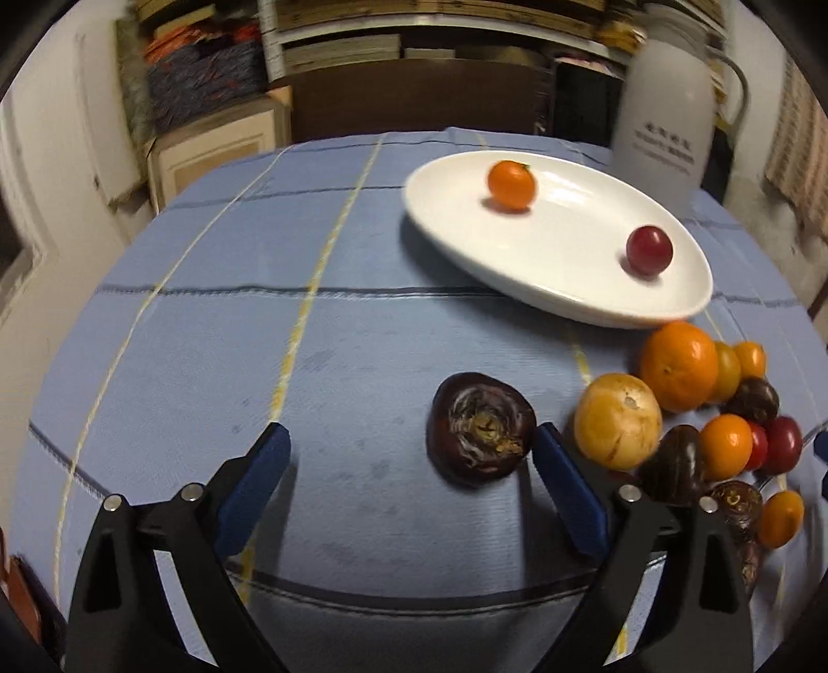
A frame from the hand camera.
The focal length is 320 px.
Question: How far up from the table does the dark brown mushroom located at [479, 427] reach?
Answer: It stands 1.0 inches high.

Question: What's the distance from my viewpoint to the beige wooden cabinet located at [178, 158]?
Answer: It's about 31.8 inches away.

